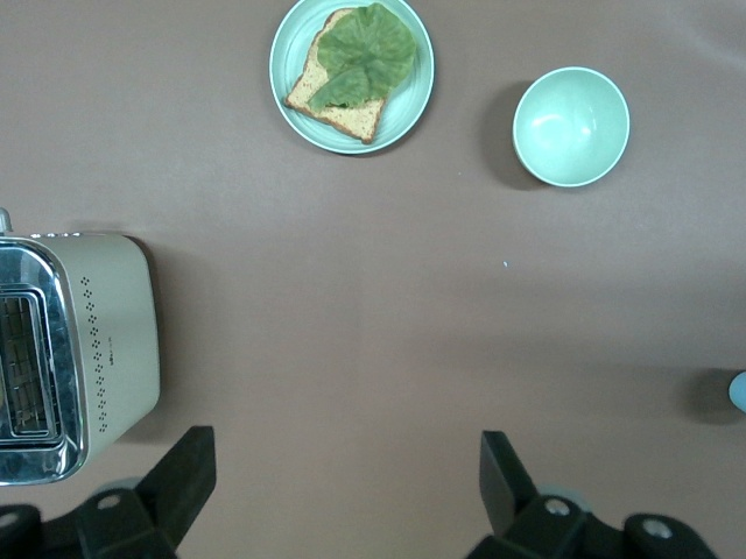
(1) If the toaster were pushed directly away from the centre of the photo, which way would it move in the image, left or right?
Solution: Left.
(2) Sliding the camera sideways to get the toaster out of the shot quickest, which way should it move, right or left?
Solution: Right.
